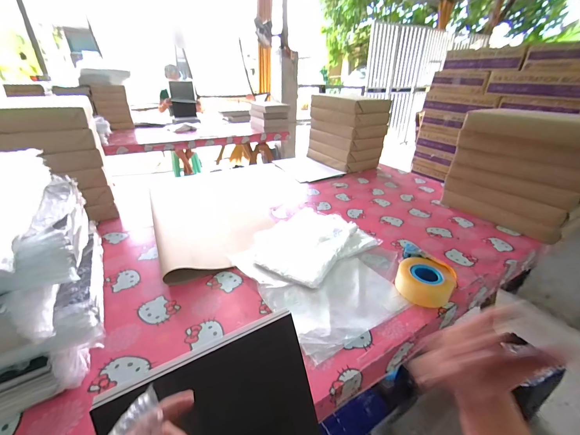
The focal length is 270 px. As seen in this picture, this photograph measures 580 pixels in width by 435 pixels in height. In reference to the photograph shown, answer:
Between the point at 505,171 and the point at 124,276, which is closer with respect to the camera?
the point at 124,276

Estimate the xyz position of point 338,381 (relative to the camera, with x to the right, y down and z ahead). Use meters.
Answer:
(0.087, 0.291, 0.471)

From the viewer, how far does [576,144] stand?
2.373ft

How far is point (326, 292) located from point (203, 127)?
234.1 centimetres

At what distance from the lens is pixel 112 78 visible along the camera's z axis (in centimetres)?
227.8

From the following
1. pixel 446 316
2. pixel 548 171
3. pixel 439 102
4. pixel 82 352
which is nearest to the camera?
pixel 82 352

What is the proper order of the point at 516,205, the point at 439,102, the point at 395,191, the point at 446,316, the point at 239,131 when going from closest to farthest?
the point at 446,316 → the point at 516,205 → the point at 395,191 → the point at 439,102 → the point at 239,131

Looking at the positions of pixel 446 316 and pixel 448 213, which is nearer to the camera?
pixel 446 316

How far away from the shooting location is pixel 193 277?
683mm

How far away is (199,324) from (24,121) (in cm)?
77.3

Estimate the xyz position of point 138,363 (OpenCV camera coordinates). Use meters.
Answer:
(-0.280, 0.271, 0.495)

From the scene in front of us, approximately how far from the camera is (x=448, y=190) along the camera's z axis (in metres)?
1.153

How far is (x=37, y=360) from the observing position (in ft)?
1.387

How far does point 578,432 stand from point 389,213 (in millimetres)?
1150

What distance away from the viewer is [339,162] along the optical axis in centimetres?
146.4

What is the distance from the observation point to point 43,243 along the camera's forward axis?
1.297 feet

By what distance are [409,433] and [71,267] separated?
1.431 meters

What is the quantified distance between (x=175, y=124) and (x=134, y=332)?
2.382 m

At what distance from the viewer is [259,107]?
90.86 inches

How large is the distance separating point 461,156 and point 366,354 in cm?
88.4

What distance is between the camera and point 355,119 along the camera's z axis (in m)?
1.293

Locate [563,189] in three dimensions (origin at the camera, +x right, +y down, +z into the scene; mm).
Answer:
(811, -83, 791)

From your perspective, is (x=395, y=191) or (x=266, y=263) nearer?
(x=266, y=263)
